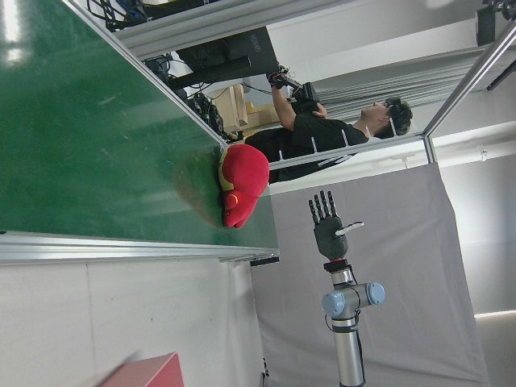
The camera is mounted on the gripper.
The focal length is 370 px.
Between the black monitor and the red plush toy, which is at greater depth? The black monitor.
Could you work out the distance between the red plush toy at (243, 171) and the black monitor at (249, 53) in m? 0.642 m.
